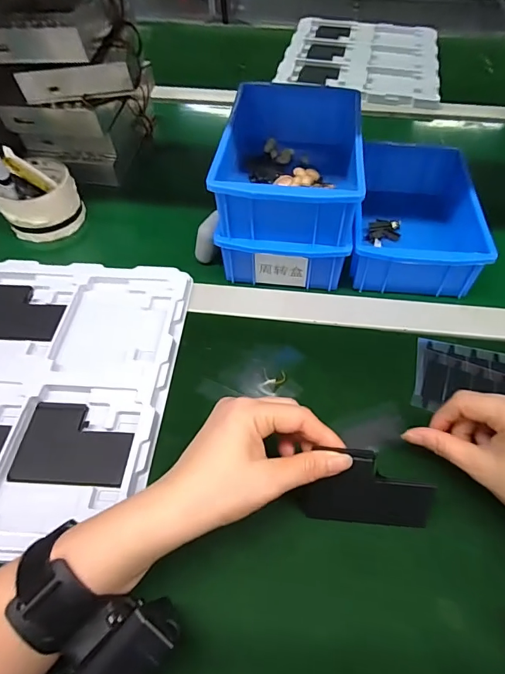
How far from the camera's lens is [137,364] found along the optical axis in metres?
0.384

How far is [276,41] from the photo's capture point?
2.724 ft

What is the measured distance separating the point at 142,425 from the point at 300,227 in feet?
0.719

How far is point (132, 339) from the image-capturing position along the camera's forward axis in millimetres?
403

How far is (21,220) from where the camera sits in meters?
0.468

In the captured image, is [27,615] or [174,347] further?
[174,347]

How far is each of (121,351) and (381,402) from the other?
0.243 meters

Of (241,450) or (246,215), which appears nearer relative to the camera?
(241,450)

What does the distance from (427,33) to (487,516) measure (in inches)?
37.05

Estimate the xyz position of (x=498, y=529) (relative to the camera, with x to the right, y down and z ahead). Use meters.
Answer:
(0.177, 0.139, 0.282)

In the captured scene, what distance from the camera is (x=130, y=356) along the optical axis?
15.41 inches

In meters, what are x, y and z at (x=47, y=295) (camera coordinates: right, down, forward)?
(-0.208, -0.042, 0.436)

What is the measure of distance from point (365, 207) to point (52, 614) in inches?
20.15

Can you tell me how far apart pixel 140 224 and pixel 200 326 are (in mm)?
270

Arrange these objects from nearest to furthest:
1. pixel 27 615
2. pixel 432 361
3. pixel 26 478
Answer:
pixel 27 615, pixel 26 478, pixel 432 361

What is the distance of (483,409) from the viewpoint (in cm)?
27.5

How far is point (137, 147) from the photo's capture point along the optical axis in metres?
0.611

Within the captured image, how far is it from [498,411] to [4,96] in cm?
63.1

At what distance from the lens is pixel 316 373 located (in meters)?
0.376

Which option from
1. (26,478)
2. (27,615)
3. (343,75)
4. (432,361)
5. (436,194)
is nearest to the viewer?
(27,615)

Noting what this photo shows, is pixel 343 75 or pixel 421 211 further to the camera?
pixel 343 75

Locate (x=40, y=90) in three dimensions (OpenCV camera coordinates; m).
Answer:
(-0.242, -0.282, 0.494)

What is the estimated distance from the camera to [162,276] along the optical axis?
0.441 m
